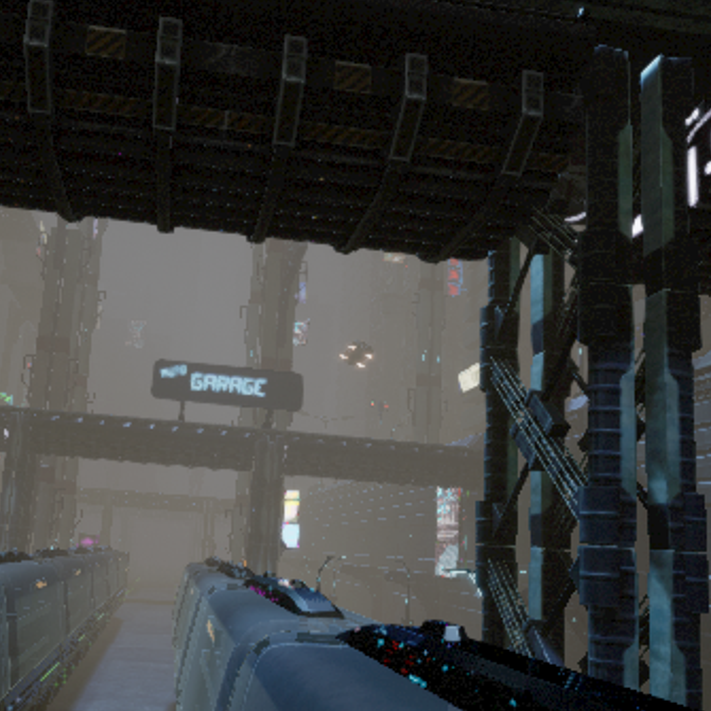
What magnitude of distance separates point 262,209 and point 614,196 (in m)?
4.19

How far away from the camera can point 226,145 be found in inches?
315

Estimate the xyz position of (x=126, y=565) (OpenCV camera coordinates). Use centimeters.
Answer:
(-2025, 1855, 5574)

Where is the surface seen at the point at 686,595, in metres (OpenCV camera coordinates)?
(3.53, 2.66, 7.79)

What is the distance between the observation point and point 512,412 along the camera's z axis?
9.96 metres

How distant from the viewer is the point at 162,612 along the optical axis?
204ft

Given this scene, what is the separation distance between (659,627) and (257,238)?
22.6 feet

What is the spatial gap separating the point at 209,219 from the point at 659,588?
7203mm

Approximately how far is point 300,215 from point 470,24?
283cm

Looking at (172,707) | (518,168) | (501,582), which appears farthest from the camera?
(172,707)

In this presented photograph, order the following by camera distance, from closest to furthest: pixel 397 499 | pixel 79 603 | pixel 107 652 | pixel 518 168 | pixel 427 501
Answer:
pixel 518 168 < pixel 79 603 < pixel 107 652 < pixel 427 501 < pixel 397 499

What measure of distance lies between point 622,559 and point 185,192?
671cm

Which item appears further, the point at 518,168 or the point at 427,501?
the point at 427,501

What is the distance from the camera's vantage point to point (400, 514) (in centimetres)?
5423

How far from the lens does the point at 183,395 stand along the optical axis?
1326 inches

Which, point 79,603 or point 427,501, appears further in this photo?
point 427,501

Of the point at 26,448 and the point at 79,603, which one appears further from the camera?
the point at 26,448

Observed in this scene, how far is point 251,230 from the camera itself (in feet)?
32.0

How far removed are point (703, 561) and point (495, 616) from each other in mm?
2992

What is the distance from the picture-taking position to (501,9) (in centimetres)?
850

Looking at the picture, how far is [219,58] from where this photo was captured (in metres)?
7.61

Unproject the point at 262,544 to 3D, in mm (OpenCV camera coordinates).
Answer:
(-5107, 10254, 35372)

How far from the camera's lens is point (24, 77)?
725 centimetres
